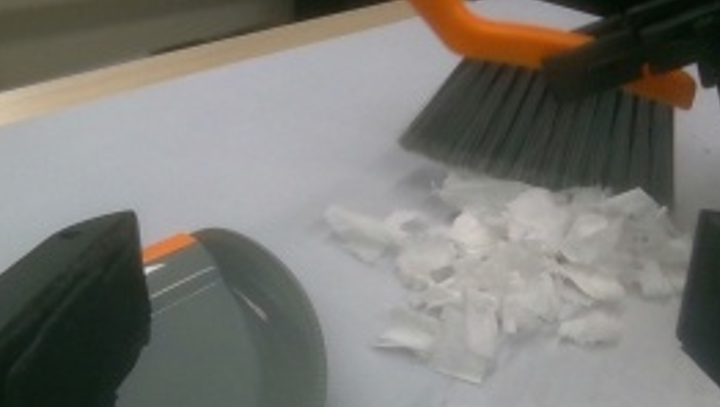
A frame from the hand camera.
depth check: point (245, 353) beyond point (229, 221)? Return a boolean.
false
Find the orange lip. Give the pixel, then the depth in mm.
(169, 248), 262 millimeters
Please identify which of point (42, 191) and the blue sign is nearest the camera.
blue sign not found
